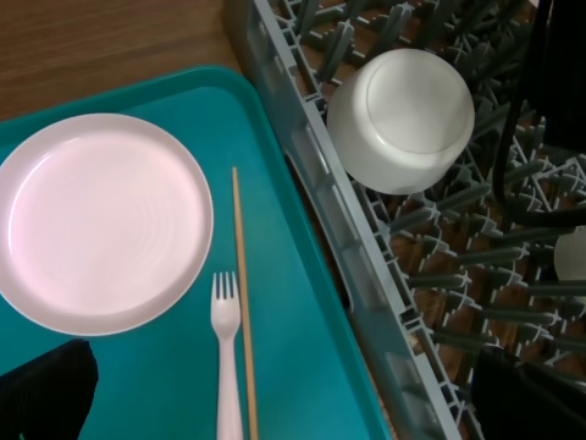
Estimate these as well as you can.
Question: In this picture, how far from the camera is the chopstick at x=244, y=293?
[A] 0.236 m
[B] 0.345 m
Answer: B

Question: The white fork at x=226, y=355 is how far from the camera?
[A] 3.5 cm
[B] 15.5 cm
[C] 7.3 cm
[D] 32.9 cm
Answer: D

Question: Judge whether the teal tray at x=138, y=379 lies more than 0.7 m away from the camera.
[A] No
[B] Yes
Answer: A

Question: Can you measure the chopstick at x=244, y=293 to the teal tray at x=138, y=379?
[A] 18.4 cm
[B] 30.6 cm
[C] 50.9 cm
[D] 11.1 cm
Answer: D

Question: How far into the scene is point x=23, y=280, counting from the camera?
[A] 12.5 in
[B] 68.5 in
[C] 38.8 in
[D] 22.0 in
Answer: A

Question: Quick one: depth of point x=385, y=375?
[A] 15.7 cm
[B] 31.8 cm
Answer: B

